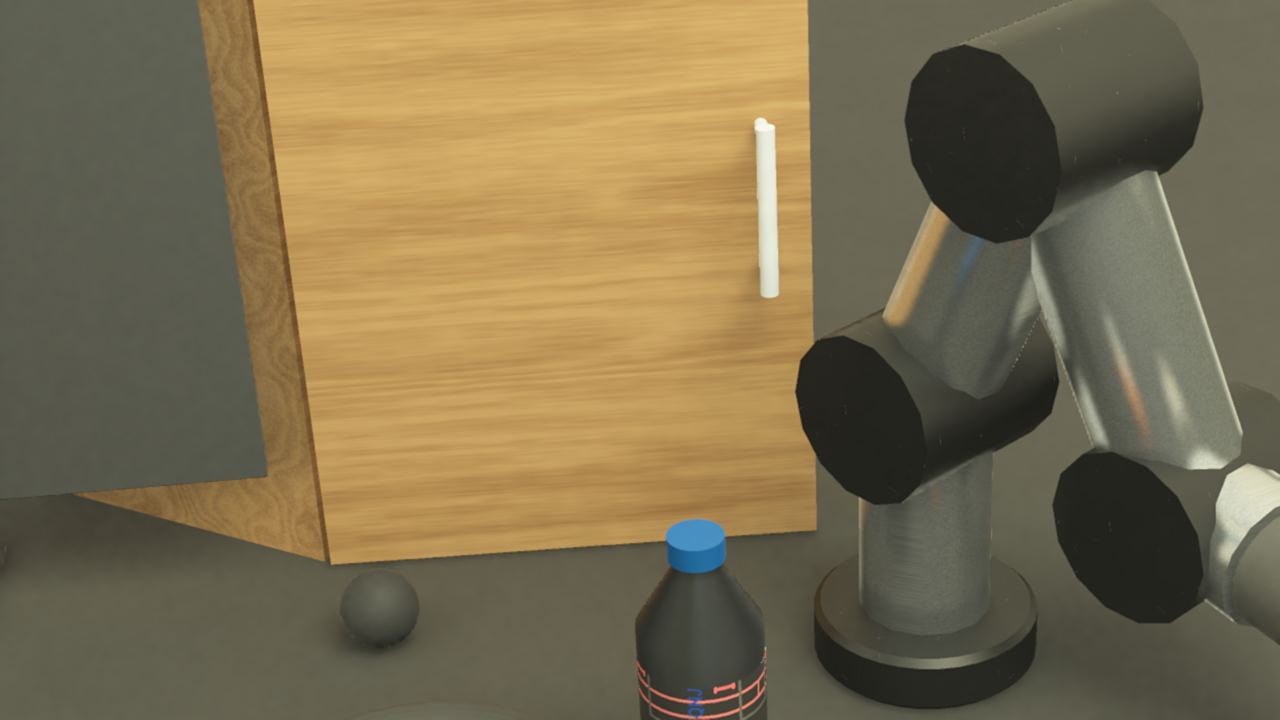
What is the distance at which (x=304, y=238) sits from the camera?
4.395 ft

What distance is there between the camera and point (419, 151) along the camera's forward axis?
131.7 cm

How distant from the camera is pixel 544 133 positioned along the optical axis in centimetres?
131.6

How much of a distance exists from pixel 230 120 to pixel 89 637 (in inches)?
13.23

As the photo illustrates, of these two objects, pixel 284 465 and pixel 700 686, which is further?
pixel 284 465

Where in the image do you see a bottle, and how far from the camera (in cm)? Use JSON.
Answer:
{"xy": [700, 635], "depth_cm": 112.9}

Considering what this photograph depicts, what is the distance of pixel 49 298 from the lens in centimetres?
132.8

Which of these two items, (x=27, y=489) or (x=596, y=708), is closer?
(x=596, y=708)

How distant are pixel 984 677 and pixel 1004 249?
279 mm

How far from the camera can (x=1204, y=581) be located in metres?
1.164

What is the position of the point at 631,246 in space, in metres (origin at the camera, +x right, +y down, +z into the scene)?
(-0.005, -0.068, 1.353)

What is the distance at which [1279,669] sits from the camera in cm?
130.1

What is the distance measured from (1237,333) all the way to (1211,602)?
532 millimetres

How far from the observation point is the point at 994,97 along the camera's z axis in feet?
3.494

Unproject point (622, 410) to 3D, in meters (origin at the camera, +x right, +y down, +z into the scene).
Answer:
(-0.011, 0.032, 1.405)

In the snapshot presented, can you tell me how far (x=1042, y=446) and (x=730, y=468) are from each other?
24.4 centimetres

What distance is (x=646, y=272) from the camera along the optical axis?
136.1 centimetres

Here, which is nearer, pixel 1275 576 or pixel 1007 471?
pixel 1275 576
